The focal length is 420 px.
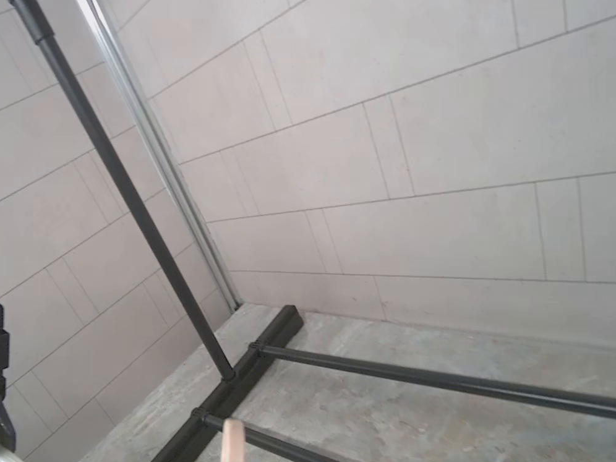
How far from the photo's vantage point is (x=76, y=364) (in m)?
0.73

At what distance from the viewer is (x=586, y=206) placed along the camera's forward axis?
50.2 centimetres

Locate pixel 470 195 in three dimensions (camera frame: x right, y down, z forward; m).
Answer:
(0.191, -0.034, 0.565)

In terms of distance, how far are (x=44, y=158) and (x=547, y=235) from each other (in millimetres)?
792

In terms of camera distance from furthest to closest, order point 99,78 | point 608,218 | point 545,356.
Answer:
point 99,78
point 545,356
point 608,218

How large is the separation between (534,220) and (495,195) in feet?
0.16

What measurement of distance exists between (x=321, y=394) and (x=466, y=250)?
0.899 ft

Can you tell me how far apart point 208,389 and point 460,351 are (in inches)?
16.43

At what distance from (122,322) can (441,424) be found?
62.5 centimetres

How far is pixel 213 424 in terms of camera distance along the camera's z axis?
1.937ft

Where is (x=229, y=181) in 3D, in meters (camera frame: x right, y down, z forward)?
(-0.160, -0.086, 0.819)

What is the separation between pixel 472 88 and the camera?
511mm

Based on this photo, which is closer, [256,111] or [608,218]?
[608,218]

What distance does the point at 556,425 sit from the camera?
46.7cm

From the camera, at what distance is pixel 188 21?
2.264 ft

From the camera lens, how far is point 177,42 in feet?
2.38

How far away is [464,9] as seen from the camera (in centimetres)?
48.0

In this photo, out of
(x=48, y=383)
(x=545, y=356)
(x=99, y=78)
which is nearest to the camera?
(x=545, y=356)

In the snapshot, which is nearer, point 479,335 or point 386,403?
point 386,403

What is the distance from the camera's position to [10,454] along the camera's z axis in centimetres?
18.1

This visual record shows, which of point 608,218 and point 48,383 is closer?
point 608,218

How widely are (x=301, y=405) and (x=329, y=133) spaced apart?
1.235 feet

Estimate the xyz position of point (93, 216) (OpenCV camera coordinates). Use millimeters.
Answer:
(-432, -27, 779)
